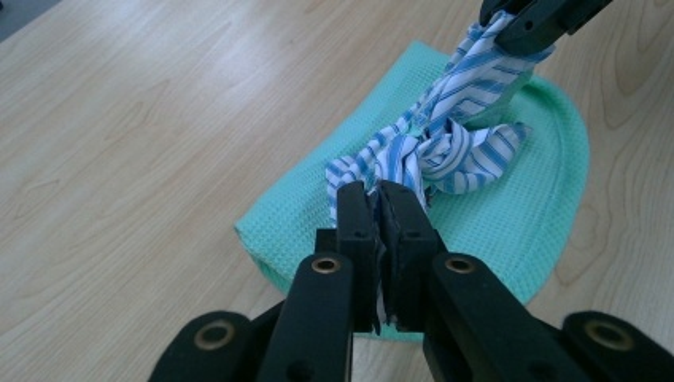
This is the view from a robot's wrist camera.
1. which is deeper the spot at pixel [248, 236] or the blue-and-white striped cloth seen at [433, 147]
The spot at pixel [248, 236] is the farther one.
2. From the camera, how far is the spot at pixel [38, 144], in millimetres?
Around 239 millimetres.
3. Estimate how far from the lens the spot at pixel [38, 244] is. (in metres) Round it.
It's 0.20 metres away.
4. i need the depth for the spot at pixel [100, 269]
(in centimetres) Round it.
Close to 19 centimetres.
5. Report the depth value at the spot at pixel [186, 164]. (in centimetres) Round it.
Roughly 21 centimetres from the viewpoint.
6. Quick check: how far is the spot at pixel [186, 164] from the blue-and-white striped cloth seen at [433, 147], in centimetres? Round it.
Roughly 15 centimetres in a straight line.
